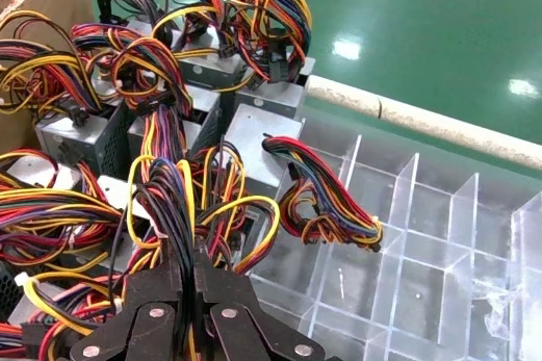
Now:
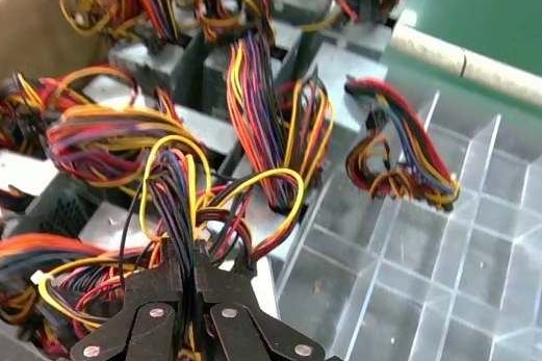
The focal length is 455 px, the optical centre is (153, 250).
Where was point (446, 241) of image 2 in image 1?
[382, 276]
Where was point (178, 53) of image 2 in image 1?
[102, 123]
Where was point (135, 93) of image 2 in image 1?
[56, 170]
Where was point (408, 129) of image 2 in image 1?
[322, 181]
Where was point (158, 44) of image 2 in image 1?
[81, 117]
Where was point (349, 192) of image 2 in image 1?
[285, 237]
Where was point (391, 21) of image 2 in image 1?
[303, 77]
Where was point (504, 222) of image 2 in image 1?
[434, 252]
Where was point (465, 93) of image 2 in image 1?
[385, 133]
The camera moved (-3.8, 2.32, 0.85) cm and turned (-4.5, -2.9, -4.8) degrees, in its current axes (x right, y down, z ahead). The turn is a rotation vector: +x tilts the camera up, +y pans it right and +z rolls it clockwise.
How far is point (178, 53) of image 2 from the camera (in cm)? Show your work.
In image 1: (102, 123)
Lens distortion: small
Corrected for the turn = (102, 123) rotated by (4.5, 2.9, 4.8) degrees = (137, 81)
Parallax in x = 137 - 178 = -41 px
Pixels from centre = 137 - 153 = -16 px
Depth = (focal length * move right - pixels from centre * move ahead) / parallax = (455 * (-3.8) - (-16) * 0.85) / (-41) = (-1729 - (-13.6)) / (-41) = -1715.4 / (-41) = 41.8 cm
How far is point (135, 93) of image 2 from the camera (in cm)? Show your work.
In image 1: (56, 170)
Lens distortion: small
Corrected for the turn = (56, 170) rotated by (4.5, 2.9, 4.8) degrees = (87, 127)
Parallax in x = 87 - 135 = -48 px
Pixels from centre = 87 - 153 = -66 px
Depth = (focal length * move right - pixels from centre * move ahead) / parallax = (455 * (-3.8) - (-66) * 0.85) / (-48) = (-1729 - (-56.1)) / (-48) = -1672.9 / (-48) = 34.9 cm
